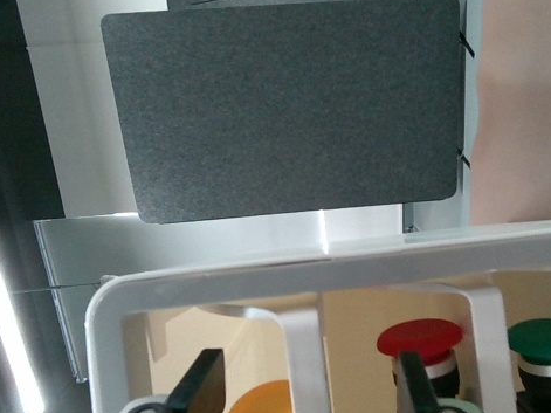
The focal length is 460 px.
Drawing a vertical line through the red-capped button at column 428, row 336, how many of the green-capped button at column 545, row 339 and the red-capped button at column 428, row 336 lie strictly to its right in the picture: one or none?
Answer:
one
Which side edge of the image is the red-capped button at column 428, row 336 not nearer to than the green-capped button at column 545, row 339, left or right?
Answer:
right
